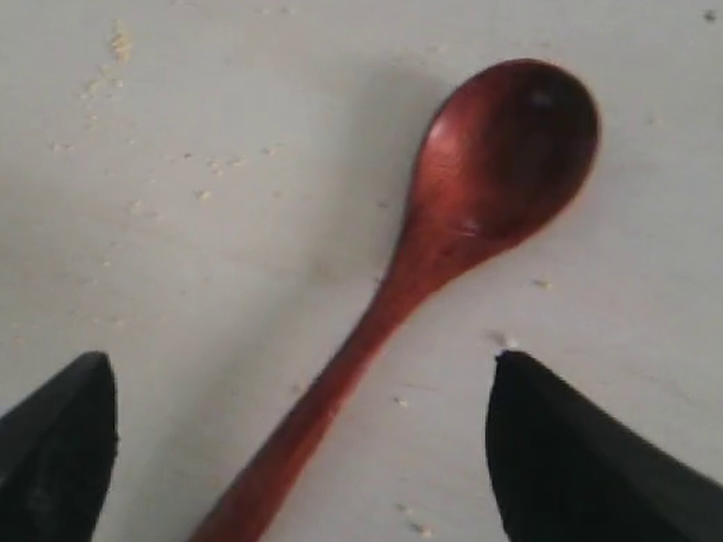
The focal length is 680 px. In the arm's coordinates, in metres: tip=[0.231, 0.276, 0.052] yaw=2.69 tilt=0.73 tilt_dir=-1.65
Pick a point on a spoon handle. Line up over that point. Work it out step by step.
Spoon handle: pixel (231, 530)
Going straight down, the gripper lands at: (374, 414)
Offset right in the picture ≈ -0.036 m
Offset up in the picture ≈ -0.029 m
Picture right, in the arm's axes = (cos(yaw), sin(yaw)) = (cos(2.69), sin(2.69)) = (-0.900, 0.436)
Picture up, in the arm's axes = (-sin(yaw), cos(yaw)) = (-0.436, -0.900)
Move = offset right × picture right + offset up × picture up = -0.036 × (-0.900, 0.436) + (-0.029) × (-0.436, -0.900) = (0.045, 0.010) m
New position = tip + move = (0.231, 0.276) + (0.045, 0.010) = (0.276, 0.286) m
Distance to move = √(0.045² + 0.010²) = 0.046 m
Lined up already (within 0.02 m)? 0.046 ≥ 0.02, so no
